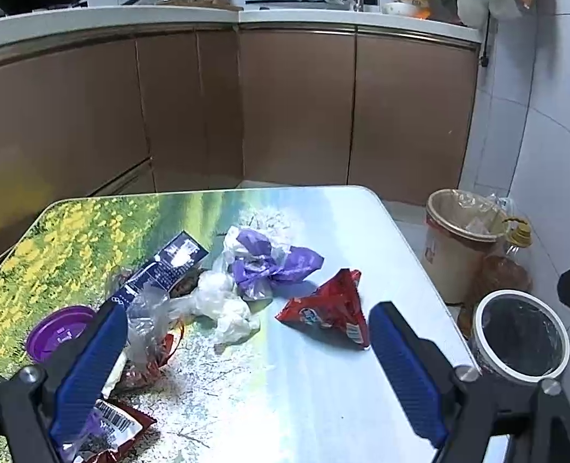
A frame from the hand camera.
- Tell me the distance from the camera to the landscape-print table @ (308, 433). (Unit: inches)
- Looks like 9.0 inches.
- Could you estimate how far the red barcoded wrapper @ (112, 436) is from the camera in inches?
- Estimated at 7.7 inches.
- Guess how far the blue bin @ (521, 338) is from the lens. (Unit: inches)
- Roughly 24.5 inches from the viewpoint.
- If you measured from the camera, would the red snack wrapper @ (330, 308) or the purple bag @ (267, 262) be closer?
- That would be the red snack wrapper.
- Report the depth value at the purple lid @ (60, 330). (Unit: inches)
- Looks like 11.2 inches.
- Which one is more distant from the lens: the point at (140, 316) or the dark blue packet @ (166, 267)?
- That would be the dark blue packet @ (166, 267).
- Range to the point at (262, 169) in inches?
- 55.7 inches or so.
